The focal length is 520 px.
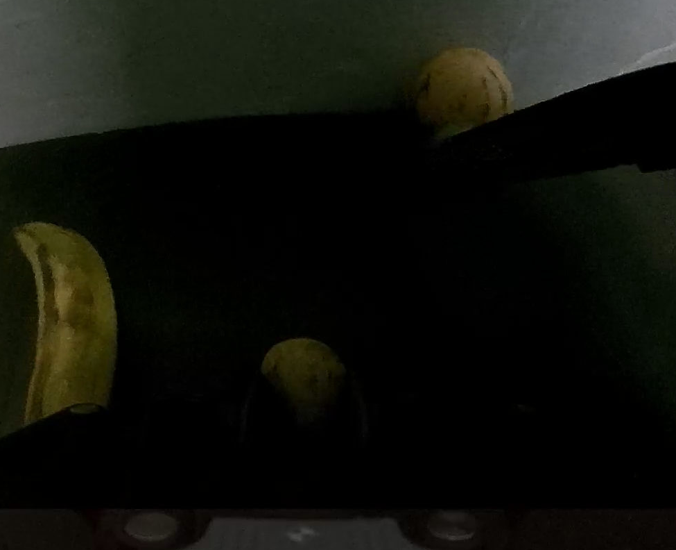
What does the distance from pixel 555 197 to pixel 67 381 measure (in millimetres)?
232

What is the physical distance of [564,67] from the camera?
0.283 m

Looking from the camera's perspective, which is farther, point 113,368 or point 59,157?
point 59,157

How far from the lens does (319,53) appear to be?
9.98 inches

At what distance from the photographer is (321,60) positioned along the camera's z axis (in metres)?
0.257

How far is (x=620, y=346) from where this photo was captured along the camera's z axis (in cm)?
19.1

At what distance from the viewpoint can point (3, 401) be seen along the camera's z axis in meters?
0.158

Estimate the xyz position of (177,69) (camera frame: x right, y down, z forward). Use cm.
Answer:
(-8.3, -10.7, 24.3)

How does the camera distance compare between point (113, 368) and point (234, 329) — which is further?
point (234, 329)

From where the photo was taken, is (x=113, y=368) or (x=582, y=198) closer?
(x=113, y=368)

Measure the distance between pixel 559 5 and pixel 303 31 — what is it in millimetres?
150

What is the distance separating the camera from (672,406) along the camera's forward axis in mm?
173

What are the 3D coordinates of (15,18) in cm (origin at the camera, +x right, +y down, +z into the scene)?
(-16.0, -12.7, 19.6)

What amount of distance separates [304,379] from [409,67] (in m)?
0.196

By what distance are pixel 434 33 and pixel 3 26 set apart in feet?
0.751

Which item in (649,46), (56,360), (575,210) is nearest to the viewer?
(56,360)

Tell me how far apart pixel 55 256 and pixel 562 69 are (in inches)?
11.71

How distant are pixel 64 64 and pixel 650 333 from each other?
31.1cm

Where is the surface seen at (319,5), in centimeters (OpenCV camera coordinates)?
(-0.8, -13.4, 23.2)

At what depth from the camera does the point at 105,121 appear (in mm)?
256

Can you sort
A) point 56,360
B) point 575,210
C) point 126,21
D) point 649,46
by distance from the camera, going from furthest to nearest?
1. point 649,46
2. point 575,210
3. point 126,21
4. point 56,360

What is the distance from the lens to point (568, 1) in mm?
246

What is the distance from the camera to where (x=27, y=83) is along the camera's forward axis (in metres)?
0.226
